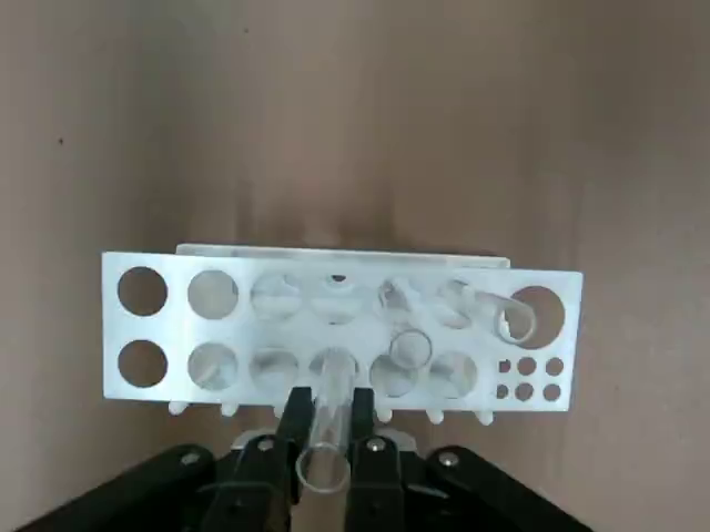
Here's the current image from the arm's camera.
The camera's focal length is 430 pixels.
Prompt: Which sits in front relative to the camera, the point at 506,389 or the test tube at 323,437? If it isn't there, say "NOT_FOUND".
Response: the test tube at 323,437

